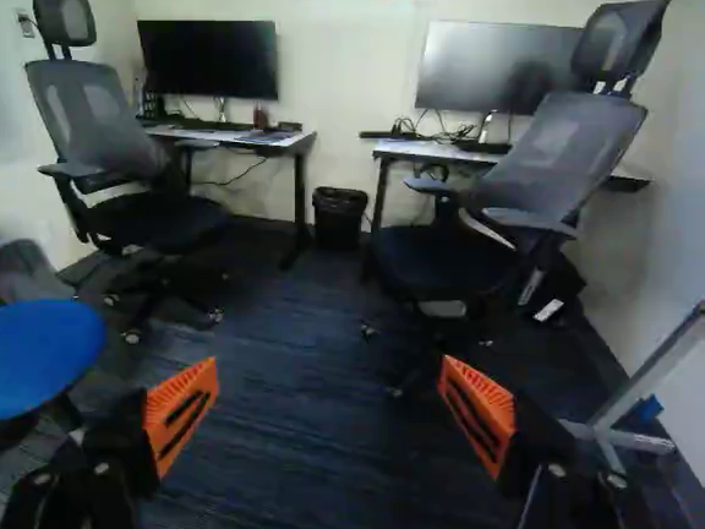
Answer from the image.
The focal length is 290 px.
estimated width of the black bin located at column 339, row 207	0.31 m
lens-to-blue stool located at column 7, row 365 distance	0.56 m
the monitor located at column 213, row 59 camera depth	1.69 m
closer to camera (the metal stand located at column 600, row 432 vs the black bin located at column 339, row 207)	the metal stand
